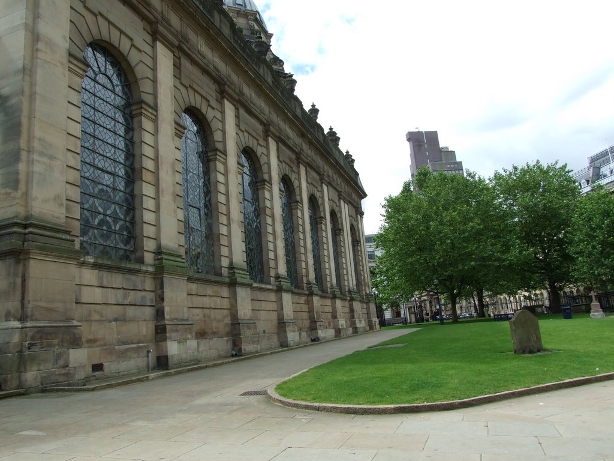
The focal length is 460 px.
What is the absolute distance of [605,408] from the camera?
6383mm

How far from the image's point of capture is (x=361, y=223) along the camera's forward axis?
46.1 m

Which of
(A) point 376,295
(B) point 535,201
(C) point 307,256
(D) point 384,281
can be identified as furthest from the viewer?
(A) point 376,295

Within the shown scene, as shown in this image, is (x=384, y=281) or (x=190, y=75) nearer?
(x=190, y=75)

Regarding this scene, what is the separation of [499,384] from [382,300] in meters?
47.9

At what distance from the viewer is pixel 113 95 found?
49.6ft

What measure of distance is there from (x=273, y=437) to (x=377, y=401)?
206cm

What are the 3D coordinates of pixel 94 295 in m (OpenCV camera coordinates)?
(-5.65, 1.71, 12.30)

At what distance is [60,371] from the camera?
10.5m

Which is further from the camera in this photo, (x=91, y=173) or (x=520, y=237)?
(x=520, y=237)

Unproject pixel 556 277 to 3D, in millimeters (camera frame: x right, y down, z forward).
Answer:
(24187, 4570, 44906)

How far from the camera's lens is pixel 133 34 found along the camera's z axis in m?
15.7

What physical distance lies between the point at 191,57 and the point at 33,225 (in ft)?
35.5

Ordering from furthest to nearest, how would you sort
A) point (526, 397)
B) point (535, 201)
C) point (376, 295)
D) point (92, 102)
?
point (376, 295), point (535, 201), point (92, 102), point (526, 397)

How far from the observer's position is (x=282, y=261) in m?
24.4

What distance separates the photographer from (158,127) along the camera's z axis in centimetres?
1606

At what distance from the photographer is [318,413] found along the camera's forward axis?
719 centimetres

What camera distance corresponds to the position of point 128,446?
558cm

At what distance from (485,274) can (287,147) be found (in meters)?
22.1

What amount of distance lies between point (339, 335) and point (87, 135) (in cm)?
2203

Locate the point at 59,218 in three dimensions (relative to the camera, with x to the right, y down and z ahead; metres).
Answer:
(-6.10, -0.29, 11.38)

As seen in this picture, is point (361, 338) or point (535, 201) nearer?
point (361, 338)

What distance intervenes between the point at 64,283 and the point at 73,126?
431 centimetres
